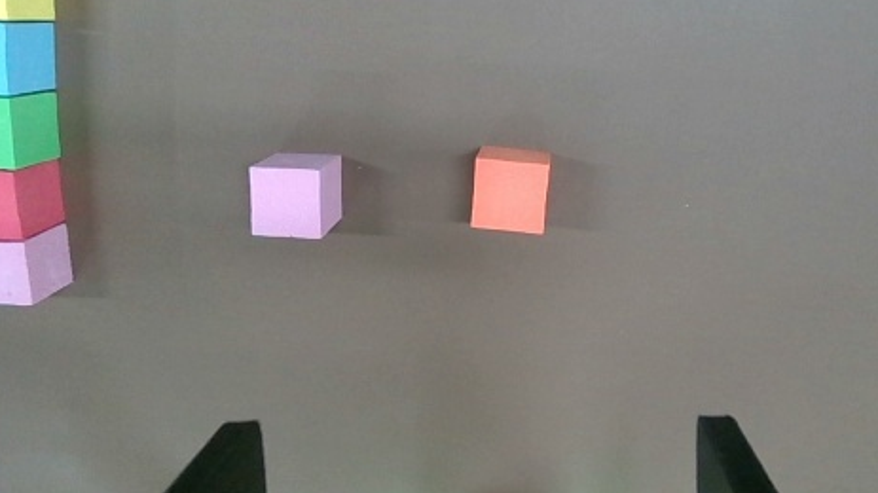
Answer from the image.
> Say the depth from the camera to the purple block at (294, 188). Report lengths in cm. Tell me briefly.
Around 61 cm.
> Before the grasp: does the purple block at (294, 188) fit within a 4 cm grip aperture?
no
